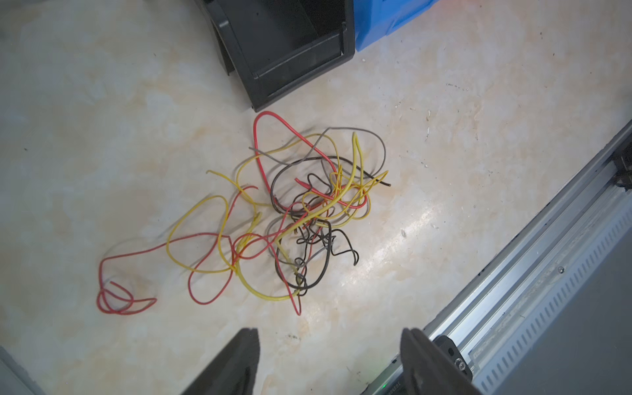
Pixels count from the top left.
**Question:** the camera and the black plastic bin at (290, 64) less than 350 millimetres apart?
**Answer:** yes

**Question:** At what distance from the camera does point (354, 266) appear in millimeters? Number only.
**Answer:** 257

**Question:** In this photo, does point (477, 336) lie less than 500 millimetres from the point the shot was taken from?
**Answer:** yes

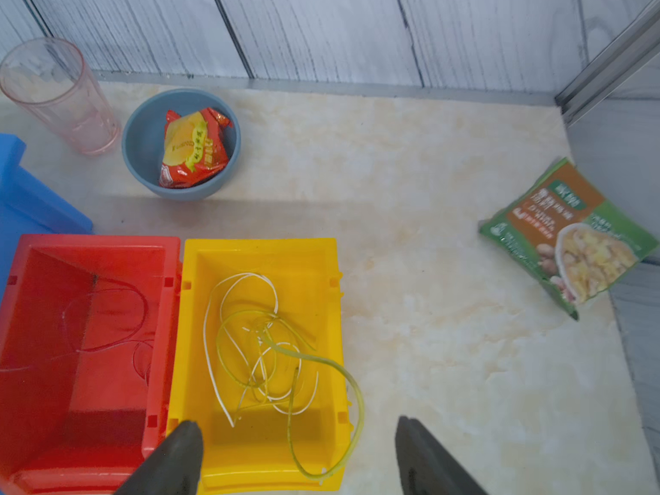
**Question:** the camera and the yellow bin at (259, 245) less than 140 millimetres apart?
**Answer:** no

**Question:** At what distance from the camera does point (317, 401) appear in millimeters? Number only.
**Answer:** 262

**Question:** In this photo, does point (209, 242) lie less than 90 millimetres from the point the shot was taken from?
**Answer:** no

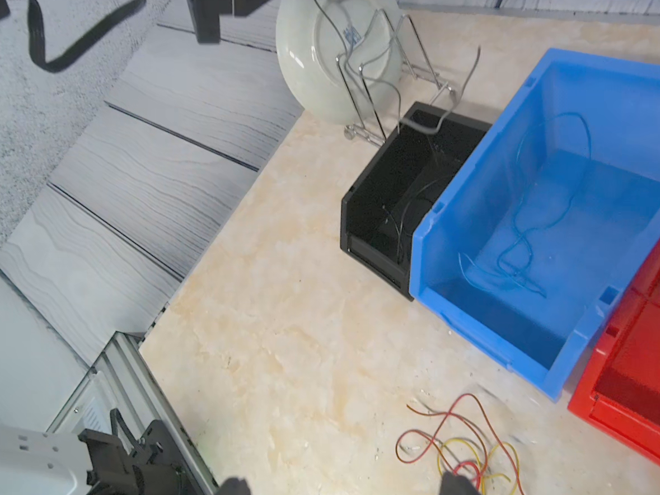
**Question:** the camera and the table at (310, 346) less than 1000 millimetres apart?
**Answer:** yes

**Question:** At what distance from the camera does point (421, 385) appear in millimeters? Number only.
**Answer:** 382

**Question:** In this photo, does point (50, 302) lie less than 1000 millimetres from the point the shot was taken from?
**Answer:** yes

